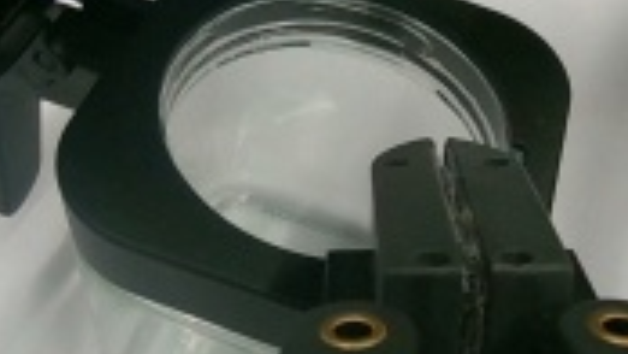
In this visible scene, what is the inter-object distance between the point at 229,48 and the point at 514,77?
52 millimetres

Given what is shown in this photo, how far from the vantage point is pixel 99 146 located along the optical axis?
11.7cm

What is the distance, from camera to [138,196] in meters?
0.11

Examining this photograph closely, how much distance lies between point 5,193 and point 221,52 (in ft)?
0.20

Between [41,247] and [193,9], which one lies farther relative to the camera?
[41,247]

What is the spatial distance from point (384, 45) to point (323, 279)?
0.07 meters

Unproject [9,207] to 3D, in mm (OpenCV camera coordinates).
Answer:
(-65, 7, 174)

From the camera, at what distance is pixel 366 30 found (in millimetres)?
149

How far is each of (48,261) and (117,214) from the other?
9.1cm

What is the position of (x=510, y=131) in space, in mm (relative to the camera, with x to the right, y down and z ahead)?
(33, -7, 130)

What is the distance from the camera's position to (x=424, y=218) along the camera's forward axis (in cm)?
9.4

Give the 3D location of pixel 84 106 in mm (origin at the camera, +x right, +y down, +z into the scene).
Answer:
(-34, -10, 121)

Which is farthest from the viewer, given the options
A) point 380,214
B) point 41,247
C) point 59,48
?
point 41,247

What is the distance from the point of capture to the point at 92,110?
0.397 ft

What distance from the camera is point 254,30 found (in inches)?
5.71

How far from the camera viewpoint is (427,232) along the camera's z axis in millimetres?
90

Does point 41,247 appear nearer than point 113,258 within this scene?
No

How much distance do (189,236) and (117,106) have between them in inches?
1.00

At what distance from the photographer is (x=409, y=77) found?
0.500 feet

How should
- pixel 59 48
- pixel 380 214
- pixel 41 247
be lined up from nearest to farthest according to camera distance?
pixel 380 214 → pixel 59 48 → pixel 41 247

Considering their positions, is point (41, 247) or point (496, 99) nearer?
point (496, 99)

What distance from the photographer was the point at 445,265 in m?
0.08
